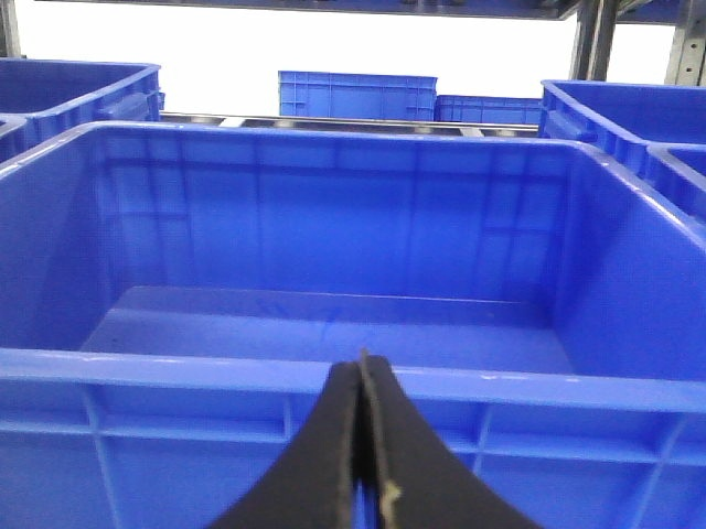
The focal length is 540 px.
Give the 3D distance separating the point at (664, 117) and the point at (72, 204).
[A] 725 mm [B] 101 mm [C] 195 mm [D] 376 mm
[A] 725 mm
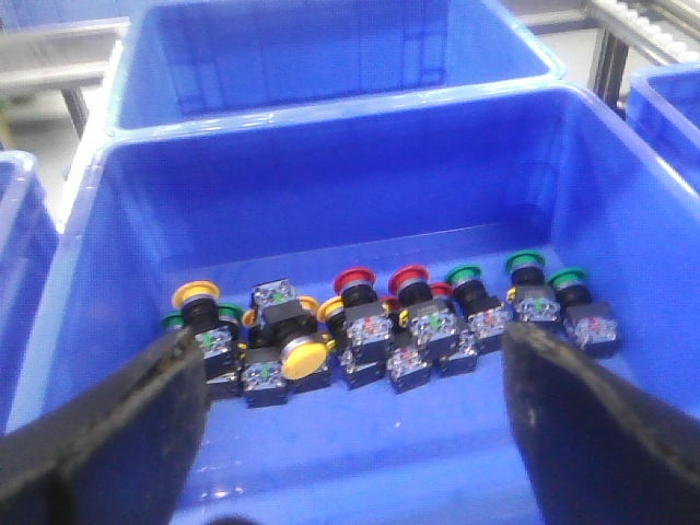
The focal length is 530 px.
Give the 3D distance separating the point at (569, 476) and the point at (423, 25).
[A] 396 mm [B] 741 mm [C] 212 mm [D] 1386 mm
[B] 741 mm
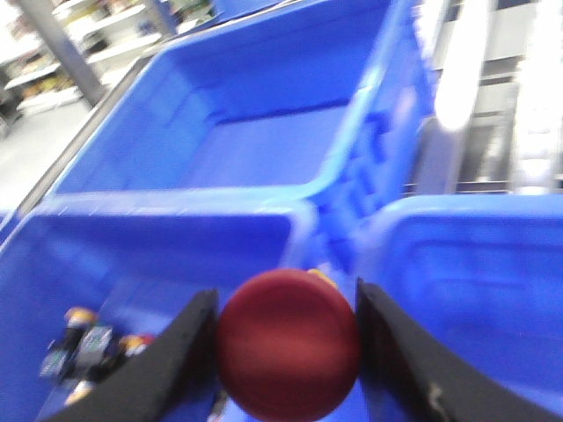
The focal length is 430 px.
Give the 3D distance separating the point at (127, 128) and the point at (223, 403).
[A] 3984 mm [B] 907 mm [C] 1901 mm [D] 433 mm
[D] 433 mm
